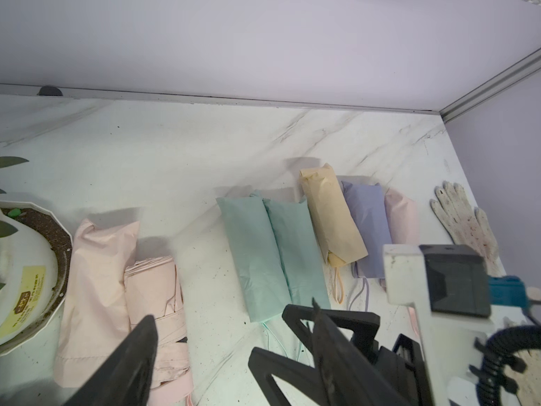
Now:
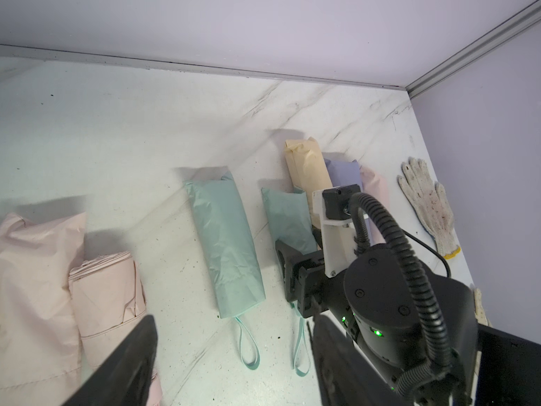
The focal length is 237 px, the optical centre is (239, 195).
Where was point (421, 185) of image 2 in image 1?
[458, 210]
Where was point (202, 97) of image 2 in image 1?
[237, 126]
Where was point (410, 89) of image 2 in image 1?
[444, 113]
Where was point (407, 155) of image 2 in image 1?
[441, 179]
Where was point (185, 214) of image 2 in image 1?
[219, 227]
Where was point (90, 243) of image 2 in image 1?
[141, 247]
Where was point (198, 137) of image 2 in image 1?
[232, 160]
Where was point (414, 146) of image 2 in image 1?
[449, 170]
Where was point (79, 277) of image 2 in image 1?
[132, 274]
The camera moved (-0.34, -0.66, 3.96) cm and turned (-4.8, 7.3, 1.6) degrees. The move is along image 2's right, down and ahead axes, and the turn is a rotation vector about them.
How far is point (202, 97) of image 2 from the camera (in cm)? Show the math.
Same point in image 1: (237, 126)
Lens distortion: small, but non-square pixels can throw off triangulation
Depth ~ 38.9 cm
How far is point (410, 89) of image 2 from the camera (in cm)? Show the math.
Same point in image 1: (444, 113)
Lens distortion: small, but non-square pixels can throw off triangulation
Depth ~ 66.3 cm
